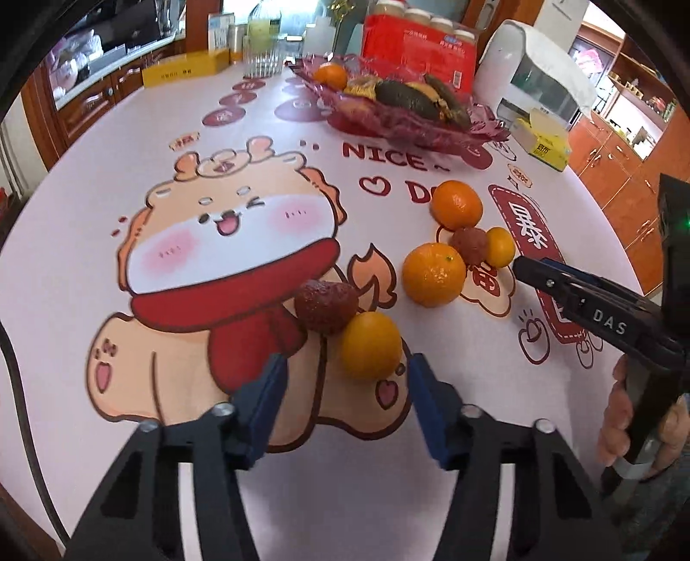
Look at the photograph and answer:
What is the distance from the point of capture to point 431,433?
79 millimetres

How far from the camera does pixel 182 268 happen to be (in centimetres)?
15.1

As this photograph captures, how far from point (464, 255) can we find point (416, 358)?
0.111 metres

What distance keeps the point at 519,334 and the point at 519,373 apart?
0.033 meters

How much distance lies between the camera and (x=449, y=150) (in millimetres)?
296

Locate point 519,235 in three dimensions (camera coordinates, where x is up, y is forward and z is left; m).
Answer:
(0.062, 0.238, -0.191)

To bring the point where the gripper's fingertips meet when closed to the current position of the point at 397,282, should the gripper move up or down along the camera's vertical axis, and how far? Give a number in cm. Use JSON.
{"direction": "up", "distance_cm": 4.2}

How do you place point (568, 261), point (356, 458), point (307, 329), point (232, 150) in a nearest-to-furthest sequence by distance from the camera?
point (356, 458)
point (307, 329)
point (232, 150)
point (568, 261)

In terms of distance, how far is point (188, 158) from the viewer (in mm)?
204

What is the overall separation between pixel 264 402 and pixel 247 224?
0.134 meters

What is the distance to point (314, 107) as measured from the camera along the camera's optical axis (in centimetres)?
29.0

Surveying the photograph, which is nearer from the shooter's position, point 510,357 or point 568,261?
point 510,357

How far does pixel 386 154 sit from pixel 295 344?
0.220 metres

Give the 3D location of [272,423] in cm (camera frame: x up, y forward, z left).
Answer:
(-4.7, 8.6, 2.6)

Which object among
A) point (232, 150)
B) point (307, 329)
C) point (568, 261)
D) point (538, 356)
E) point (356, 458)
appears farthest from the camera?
point (568, 261)

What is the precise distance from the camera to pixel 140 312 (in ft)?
0.429

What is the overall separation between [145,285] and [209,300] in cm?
5.1

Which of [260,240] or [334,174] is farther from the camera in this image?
[334,174]

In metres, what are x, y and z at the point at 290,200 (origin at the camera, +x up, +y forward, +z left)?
(0.071, 0.194, 0.041)

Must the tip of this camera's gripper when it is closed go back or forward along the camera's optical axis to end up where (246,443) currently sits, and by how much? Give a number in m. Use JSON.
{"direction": "back", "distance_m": 0.066}

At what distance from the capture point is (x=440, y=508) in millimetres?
108

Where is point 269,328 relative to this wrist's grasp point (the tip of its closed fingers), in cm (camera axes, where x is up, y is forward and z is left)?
(1.5, 1.4, 4.1)

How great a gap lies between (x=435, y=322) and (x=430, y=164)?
0.194m

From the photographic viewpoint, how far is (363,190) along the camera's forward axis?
0.706 ft

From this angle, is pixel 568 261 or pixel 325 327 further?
pixel 568 261

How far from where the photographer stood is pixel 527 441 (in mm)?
59

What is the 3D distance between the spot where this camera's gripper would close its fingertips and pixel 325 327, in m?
0.020
